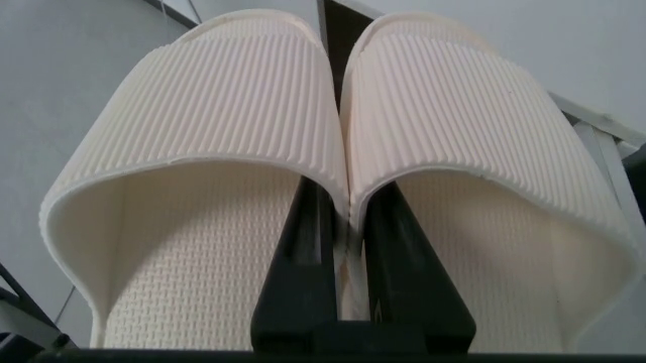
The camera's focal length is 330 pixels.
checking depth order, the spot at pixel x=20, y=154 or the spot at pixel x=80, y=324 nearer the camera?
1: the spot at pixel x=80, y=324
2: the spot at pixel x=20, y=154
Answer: 1
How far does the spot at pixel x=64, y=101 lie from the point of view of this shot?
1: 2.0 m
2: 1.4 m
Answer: 2
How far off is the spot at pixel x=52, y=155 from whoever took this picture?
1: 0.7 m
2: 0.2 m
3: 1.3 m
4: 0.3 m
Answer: 3
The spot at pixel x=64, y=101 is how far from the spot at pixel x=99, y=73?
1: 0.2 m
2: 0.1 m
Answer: 1
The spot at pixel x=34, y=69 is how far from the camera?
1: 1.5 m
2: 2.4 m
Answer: 1
